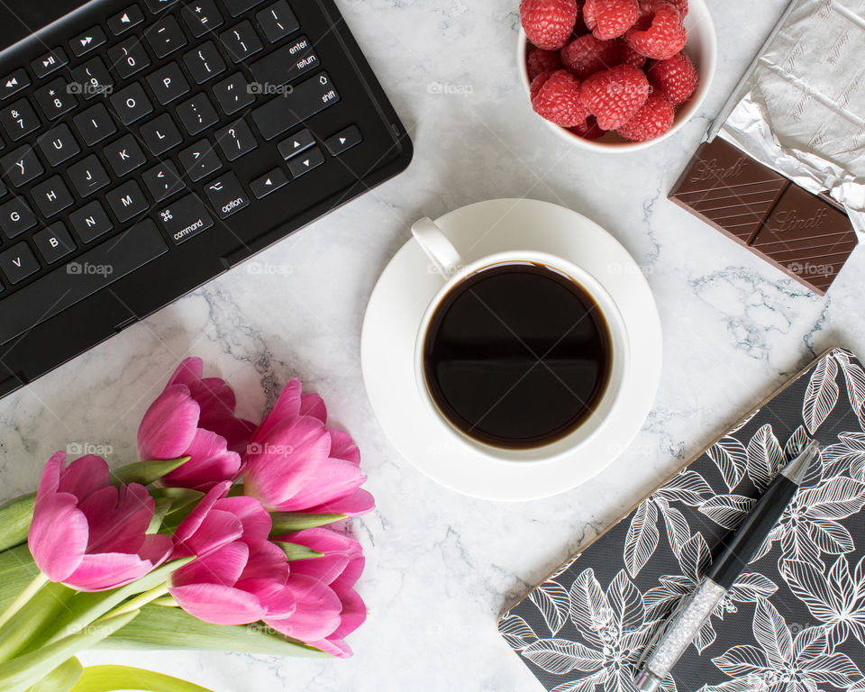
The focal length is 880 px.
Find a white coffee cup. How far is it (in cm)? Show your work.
Position in the image: (576, 274)
Edge pixels: (419, 222), (596, 434)
Size in the image = √((596 − 419)² + (434 − 222)²) = 276 px
True size ≈ 11.8 cm
Distance from the camera = focal length × true size ÷ size in the image = 880 × 11.8 ÷ 276 = 37.6 cm
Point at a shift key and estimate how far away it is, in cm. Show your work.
Position in the image: (295, 105)
Edge pixels: (258, 127), (332, 84)
Size in the image = √((332 − 258)² + (127 − 84)²) = 86 px
True size ≈ 3.8 cm
Distance from the camera = focal length × true size ÷ size in the image = 880 × 3.8 ÷ 86 = 38.9 cm
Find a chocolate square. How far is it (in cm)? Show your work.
Position in the image: (729, 189)
Edge pixels: (687, 169), (770, 209)
Size in the image = √((770 − 687)² + (209 − 169)²) = 92 px
True size ≈ 4.4 cm
Distance from the camera = focal length × true size ÷ size in the image = 880 × 4.4 ÷ 92 = 42.1 cm
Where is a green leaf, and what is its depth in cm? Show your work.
Position in the image: (201, 636)
Edge pixels: (100, 641), (329, 654)
Size in the image = √((329 − 100)² + (654 − 641)²) = 229 px
True size ≈ 9.7 cm
Distance from the camera = focal length × true size ÷ size in the image = 880 × 9.7 ÷ 229 = 37.3 cm
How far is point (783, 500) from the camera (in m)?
0.42
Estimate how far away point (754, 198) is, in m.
0.42
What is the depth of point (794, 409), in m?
0.43
